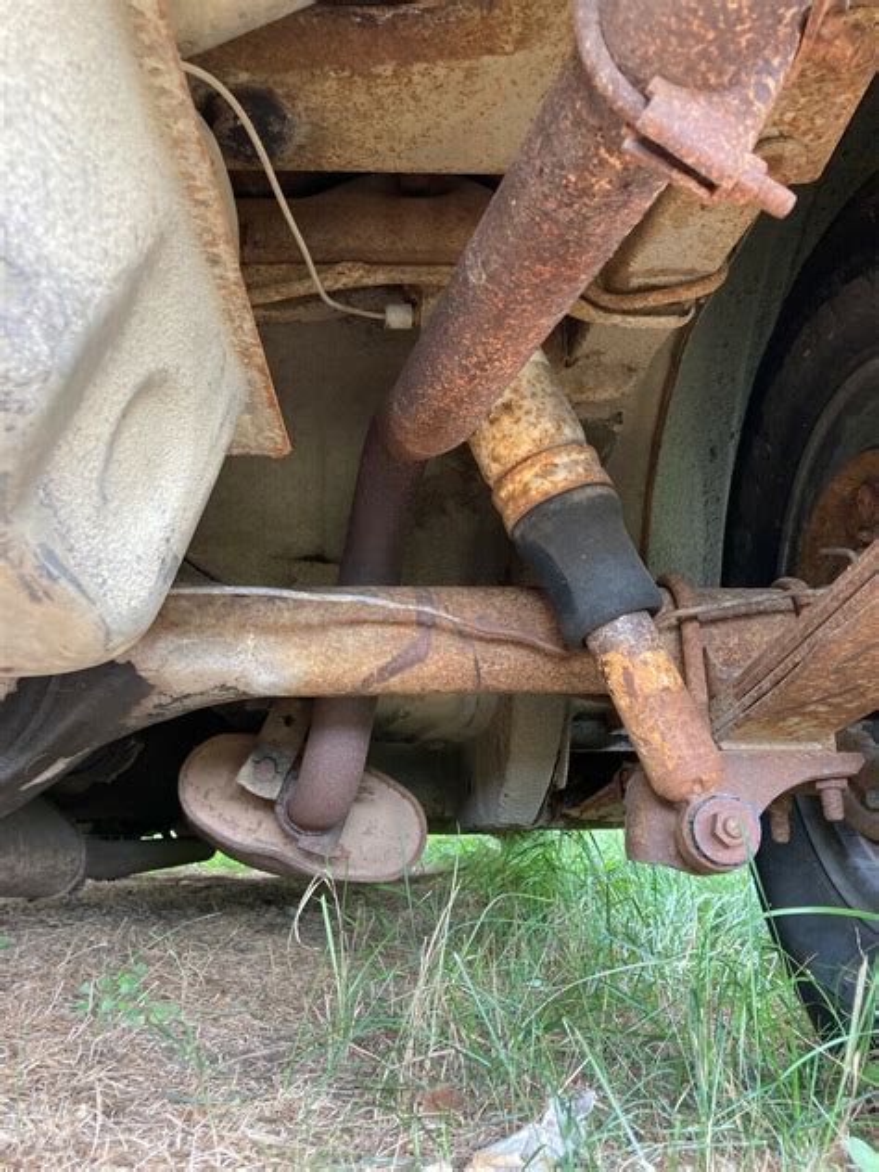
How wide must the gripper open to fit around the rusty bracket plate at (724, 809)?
~0.08 m.
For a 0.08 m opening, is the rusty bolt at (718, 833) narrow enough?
Yes.
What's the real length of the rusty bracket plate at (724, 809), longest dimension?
~0.18 m.
